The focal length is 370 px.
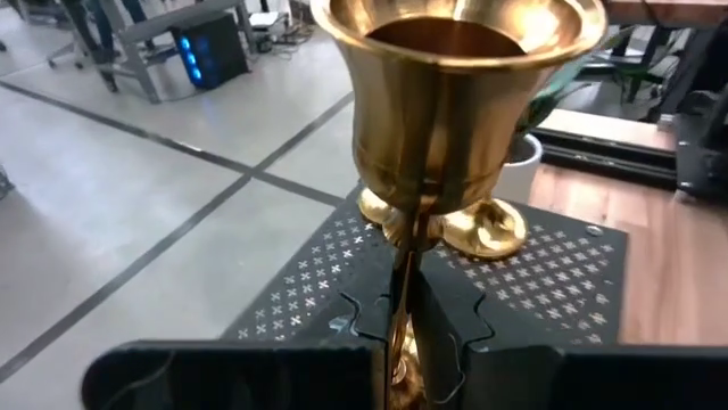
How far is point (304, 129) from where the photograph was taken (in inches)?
93.82

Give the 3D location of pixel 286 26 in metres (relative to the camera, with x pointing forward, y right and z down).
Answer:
(3.638, -0.800, -1.797)

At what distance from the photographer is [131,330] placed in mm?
1380

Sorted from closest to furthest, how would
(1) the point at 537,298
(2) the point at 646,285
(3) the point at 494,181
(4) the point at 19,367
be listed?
(3) the point at 494,181 < (1) the point at 537,298 < (2) the point at 646,285 < (4) the point at 19,367

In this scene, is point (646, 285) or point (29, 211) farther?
point (29, 211)

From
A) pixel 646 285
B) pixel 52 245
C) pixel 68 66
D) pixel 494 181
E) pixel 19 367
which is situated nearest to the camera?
pixel 494 181

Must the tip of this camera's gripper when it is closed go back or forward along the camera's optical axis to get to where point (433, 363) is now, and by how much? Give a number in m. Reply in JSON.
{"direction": "back", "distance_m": 0.034}

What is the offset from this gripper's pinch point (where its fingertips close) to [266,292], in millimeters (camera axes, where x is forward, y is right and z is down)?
(143, -79, 39)

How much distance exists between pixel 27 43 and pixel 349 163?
4009mm

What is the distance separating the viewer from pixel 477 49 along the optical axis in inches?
3.42

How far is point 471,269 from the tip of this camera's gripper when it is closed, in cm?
15.8

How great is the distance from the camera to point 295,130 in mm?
2381

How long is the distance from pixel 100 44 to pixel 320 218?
8.543ft

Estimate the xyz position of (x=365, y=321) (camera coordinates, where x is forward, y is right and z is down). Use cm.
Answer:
(6.5, 0.0, 2.0)

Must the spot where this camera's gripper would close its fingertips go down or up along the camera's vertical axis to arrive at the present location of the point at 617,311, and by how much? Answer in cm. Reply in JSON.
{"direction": "down", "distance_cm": 4.3}

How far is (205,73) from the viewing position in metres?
2.82

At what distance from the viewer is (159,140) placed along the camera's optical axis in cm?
246.5

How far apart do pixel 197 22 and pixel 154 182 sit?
132.3 centimetres

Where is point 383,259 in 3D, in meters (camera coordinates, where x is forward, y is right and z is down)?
(0.099, 0.005, 0.014)

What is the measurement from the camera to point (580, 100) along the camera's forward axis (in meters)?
2.20

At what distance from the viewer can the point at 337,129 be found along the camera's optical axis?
92.31 inches

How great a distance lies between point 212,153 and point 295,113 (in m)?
0.63

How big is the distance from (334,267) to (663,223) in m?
0.43

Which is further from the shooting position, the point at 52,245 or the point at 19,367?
the point at 52,245

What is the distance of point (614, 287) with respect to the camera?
23.3 centimetres

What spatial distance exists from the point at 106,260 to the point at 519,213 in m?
1.93

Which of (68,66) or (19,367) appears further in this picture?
(68,66)
